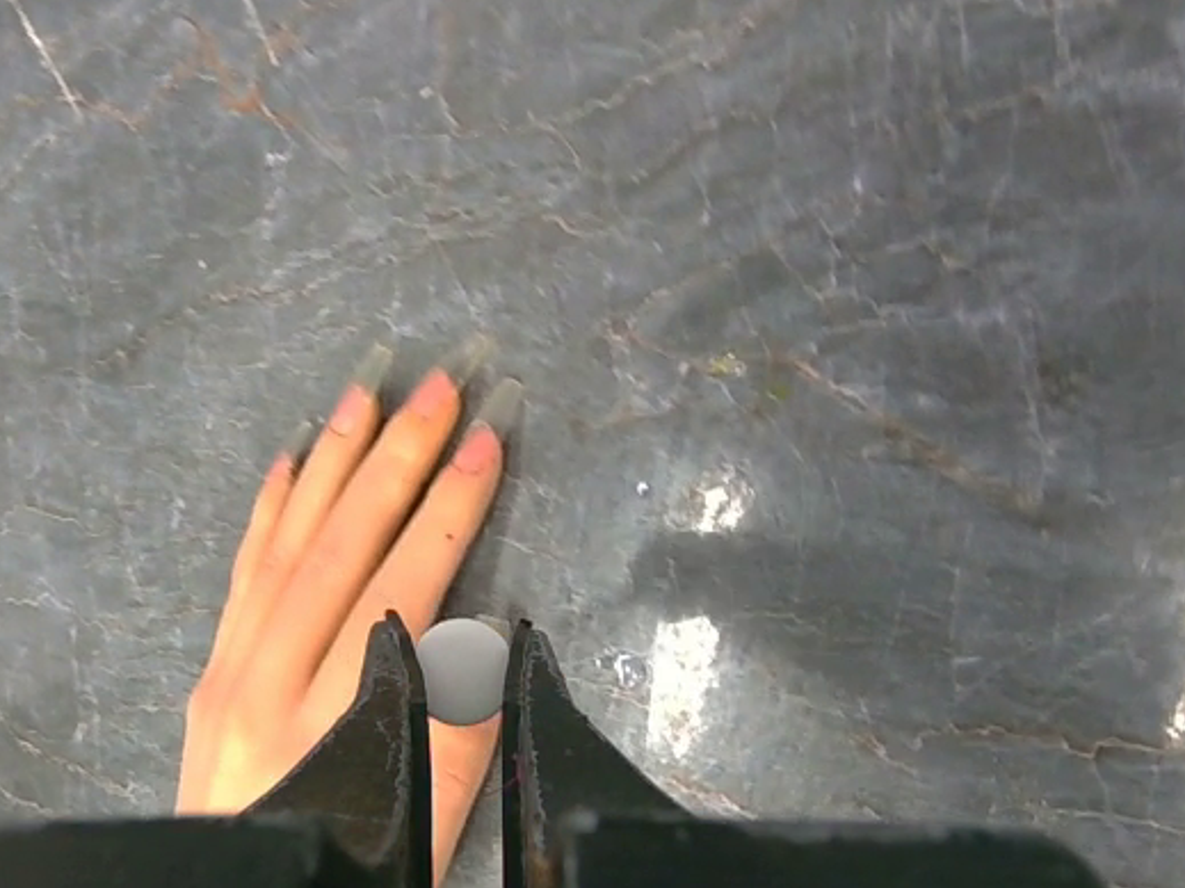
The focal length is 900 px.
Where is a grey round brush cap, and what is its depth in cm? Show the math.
Pixel: (464, 674)
Opposite edges: (423, 672), (505, 672)
Apparent span = 505 - 423 = 82 px
Actual span ≈ 1.2 cm
Depth = focal length · actual span / apparent span = 900 · 1.2 / 82 = 13.2 cm
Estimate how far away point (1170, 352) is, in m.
0.132
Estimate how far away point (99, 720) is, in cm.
31.0
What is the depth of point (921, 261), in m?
0.150
